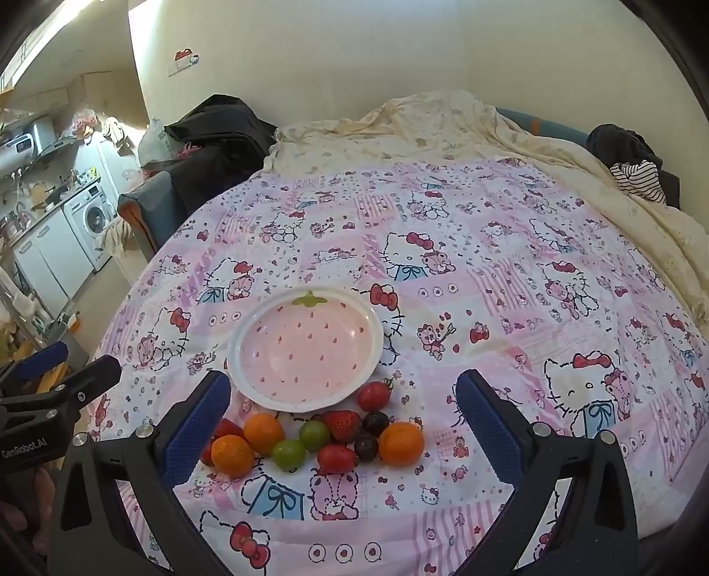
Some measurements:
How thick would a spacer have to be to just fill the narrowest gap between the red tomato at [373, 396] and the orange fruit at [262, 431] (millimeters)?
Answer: 80 mm
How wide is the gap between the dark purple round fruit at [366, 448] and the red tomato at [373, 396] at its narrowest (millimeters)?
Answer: 32 mm
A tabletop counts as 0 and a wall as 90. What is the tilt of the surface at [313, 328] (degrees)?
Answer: 3 degrees
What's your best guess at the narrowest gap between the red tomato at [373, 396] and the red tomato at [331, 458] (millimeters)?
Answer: 49 mm
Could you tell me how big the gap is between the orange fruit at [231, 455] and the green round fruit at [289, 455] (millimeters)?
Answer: 20 mm
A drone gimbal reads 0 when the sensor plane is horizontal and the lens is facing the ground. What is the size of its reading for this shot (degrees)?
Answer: 49 degrees
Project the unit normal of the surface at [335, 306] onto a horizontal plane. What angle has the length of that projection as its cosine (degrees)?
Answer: 62 degrees
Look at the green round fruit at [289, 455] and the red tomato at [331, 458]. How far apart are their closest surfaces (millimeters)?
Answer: 15 mm
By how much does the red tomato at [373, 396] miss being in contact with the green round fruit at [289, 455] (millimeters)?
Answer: 70 mm
